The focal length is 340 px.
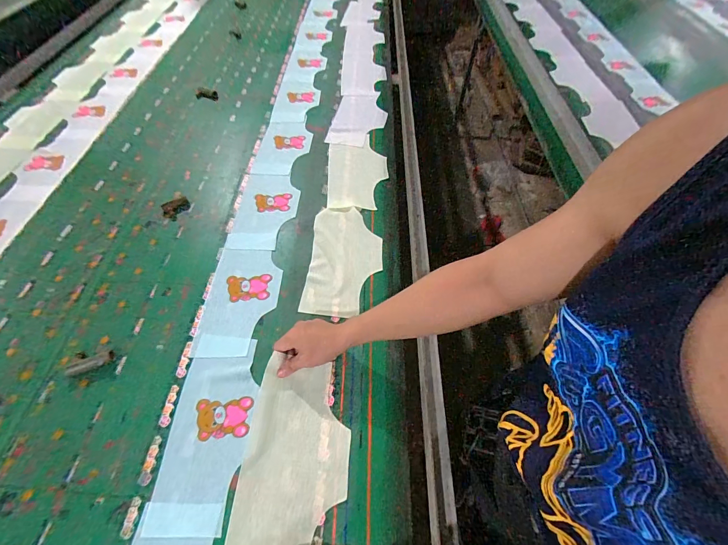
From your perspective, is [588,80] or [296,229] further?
[588,80]

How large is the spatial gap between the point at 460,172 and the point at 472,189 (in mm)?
416

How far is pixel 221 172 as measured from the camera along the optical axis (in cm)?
84.3

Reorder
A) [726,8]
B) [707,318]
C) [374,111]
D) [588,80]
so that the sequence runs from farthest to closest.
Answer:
[726,8] > [588,80] > [374,111] > [707,318]

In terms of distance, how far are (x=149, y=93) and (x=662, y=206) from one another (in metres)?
1.292

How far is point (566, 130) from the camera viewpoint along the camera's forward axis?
1.023 metres

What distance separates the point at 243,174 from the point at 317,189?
0.627ft

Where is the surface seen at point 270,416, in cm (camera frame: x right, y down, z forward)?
(-14.4, 22.3, 52.1)

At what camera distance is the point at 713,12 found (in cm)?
141.5

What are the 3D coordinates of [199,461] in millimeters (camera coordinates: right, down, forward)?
(-242, 277, 495)

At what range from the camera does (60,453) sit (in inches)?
19.52

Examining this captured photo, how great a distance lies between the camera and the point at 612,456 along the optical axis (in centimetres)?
26.9

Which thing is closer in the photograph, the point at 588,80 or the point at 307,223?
the point at 307,223

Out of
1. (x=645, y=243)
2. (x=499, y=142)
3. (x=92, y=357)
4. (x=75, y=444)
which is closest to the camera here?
(x=645, y=243)

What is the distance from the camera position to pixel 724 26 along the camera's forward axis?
1.357 metres

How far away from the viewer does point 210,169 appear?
85.1cm

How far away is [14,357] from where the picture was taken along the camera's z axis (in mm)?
576

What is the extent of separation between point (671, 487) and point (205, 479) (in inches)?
20.59

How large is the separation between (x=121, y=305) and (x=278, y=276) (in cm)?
29.3

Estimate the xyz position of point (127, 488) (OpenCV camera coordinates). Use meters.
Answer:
(-0.334, 0.305, 0.476)

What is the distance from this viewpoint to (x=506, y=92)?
7.920 feet

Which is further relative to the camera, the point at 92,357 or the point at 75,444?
the point at 92,357

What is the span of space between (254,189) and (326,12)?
3.487 ft
